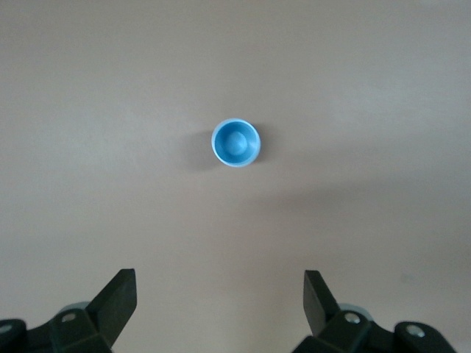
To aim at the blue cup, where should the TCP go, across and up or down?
0.3 in to the right; 3.9 in up
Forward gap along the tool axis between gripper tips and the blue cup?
15.9 in
